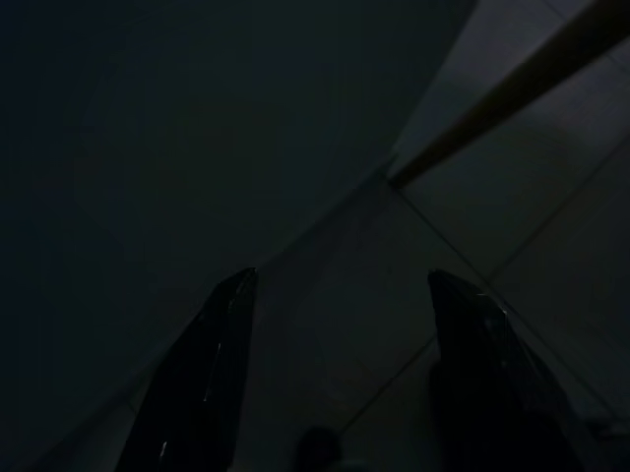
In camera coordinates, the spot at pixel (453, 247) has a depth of 0.71 meters.
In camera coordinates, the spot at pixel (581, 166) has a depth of 0.79 meters.
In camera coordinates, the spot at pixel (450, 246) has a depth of 0.71 meters.
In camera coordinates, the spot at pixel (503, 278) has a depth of 0.70 meters.
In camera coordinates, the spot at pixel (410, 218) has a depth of 0.72 meters.
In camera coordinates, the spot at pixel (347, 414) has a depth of 0.63 meters.
